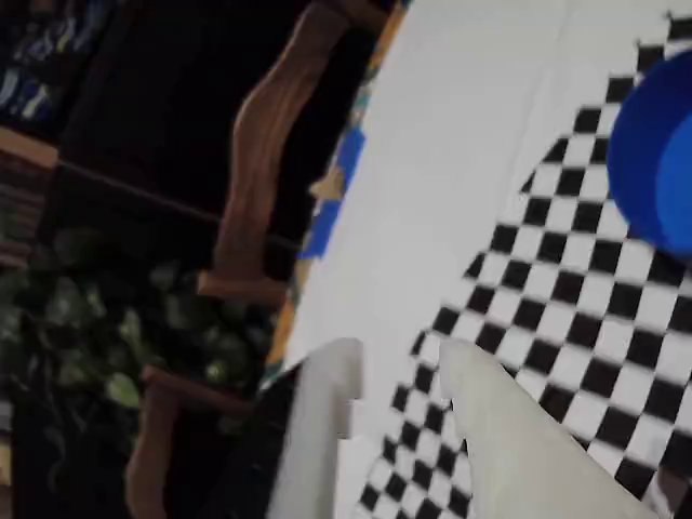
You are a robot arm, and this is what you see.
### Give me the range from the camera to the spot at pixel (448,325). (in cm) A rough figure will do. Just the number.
36

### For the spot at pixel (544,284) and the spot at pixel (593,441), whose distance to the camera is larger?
spot at pixel (544,284)

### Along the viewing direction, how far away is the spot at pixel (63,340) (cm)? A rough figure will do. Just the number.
82

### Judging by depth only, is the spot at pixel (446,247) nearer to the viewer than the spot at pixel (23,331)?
yes

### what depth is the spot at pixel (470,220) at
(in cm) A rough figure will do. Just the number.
37

